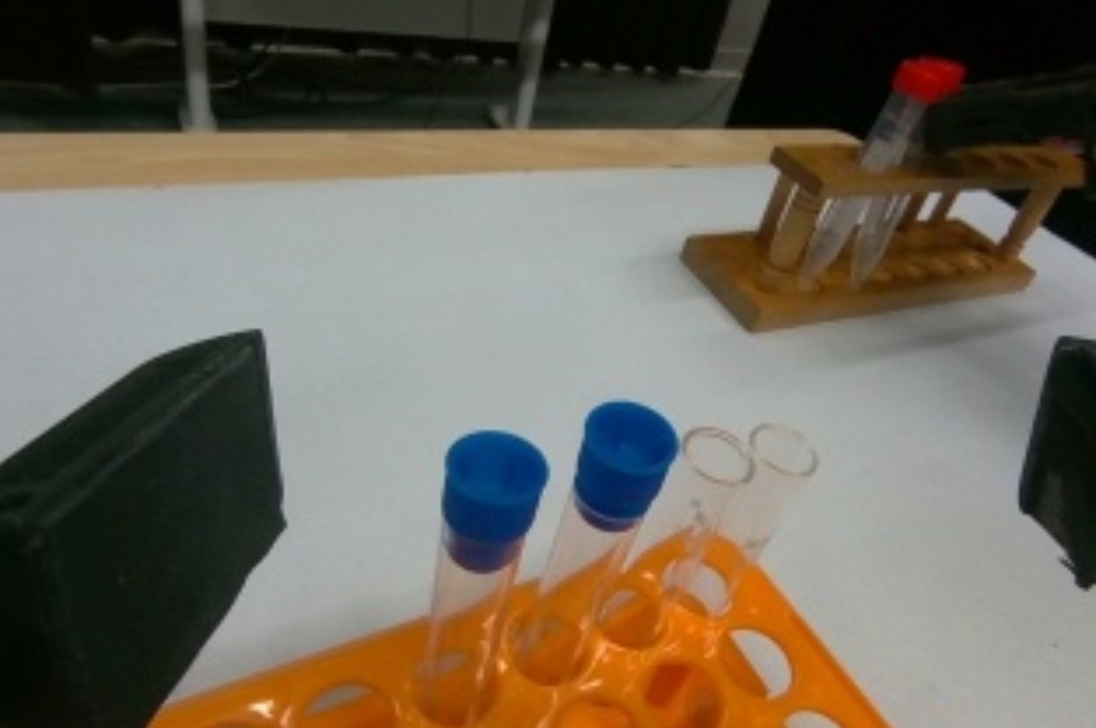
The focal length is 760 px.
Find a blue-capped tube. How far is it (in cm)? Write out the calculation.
Pixel: (632, 446)
Edges: (557, 530), (626, 558)
Size in the image = √((626 − 557)² + (558 − 530)²) = 74 px
True size ≈ 1.4 cm
Depth = focal length × true size / size in the image = 760 × 1.4 / 74 = 14.4 cm
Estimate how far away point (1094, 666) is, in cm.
26.3
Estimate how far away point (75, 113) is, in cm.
161.6
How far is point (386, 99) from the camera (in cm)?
200.2
